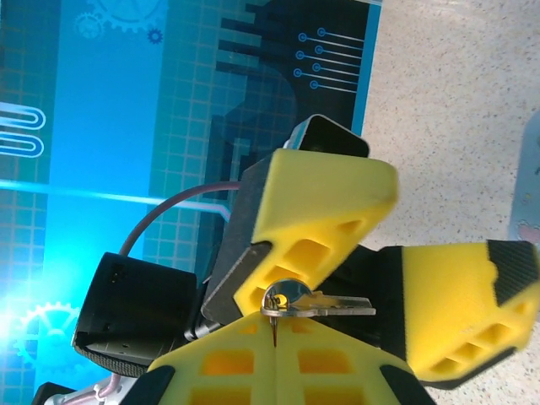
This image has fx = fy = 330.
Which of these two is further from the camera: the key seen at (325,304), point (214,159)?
Seen from the camera, of the key seen at (325,304) and point (214,159) the further one is point (214,159).
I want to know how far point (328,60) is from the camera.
From where the picture was taken, point (328,60) is about 0.705 metres away.
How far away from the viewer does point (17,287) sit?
In camera coordinates, point (17,287) has a depth of 0.664 metres.
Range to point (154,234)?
Point (154,234) sits 0.693 metres from the camera.
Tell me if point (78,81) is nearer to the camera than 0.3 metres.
no
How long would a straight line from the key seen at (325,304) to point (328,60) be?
The straight-line distance between the key seen at (325,304) and point (328,60) is 0.714 metres.
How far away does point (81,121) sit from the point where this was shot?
Along the camera's viewing axis, point (81,121) is 0.646 metres out.
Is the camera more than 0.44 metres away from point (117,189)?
yes
